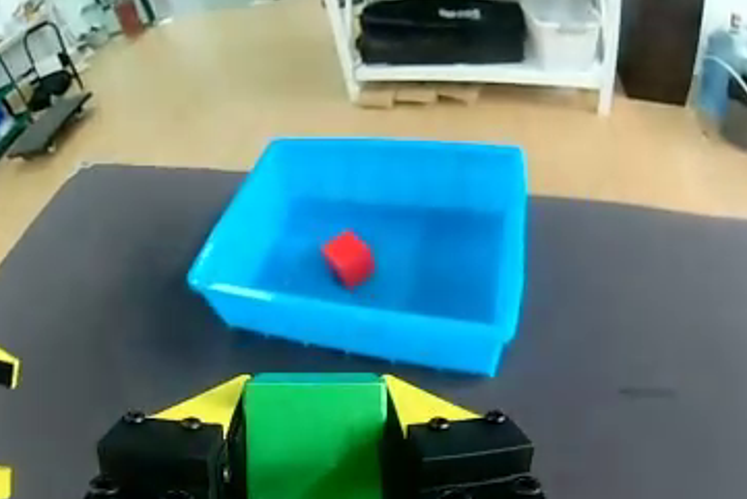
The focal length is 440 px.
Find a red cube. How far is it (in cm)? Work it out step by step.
Location: (346, 251)
Endpoints: (336, 237), (364, 280)
Apparent size = √((364 − 336)² + (280 − 237)²) = 51 px
True size ≈ 4.1 cm
Distance from the camera = focal length × true size ÷ apparent size = 440 × 4.1 ÷ 51 = 35.4 cm
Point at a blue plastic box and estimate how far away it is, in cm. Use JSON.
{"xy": [433, 208], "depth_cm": 39.0}
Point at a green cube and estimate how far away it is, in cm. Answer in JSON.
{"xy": [315, 427], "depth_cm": 9.4}
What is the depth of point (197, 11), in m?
3.550
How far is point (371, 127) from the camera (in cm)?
173.6
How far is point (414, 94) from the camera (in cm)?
177.3
